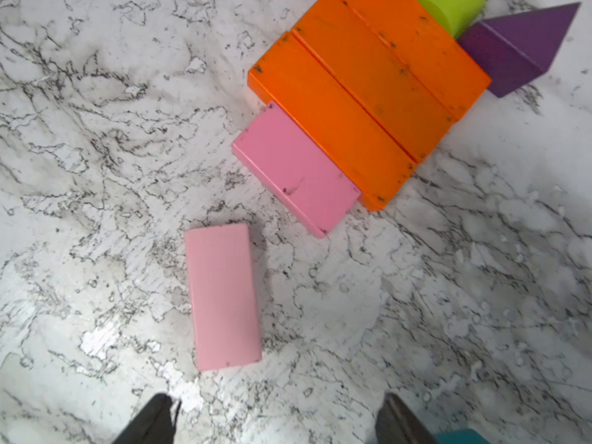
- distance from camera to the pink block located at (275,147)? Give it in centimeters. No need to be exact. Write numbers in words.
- Sixteen centimetres.
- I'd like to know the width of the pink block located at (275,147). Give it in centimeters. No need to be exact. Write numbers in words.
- Three centimetres.
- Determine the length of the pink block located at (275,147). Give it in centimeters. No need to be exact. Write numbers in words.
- Six centimetres.
